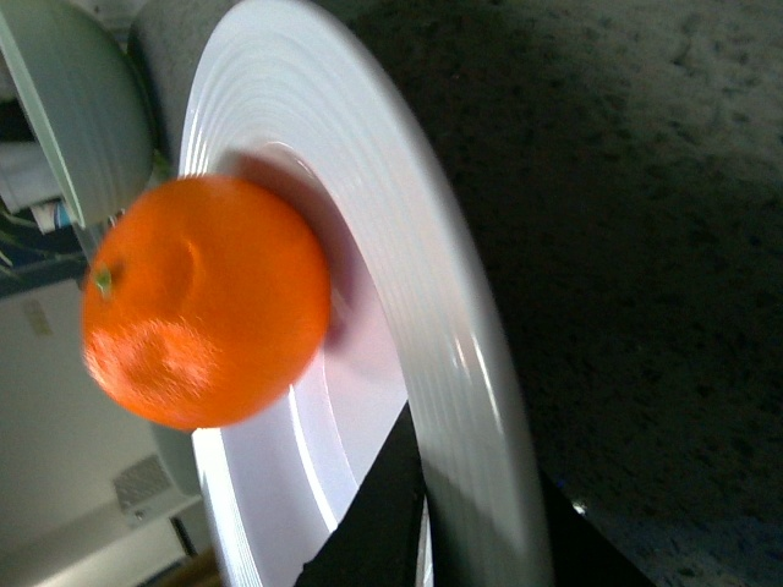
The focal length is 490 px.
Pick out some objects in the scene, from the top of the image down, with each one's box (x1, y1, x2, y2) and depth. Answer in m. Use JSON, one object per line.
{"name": "light green bowl", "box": [0, 0, 154, 227], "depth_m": 0.256}
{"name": "orange fruit", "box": [82, 176, 330, 429], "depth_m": 0.119}

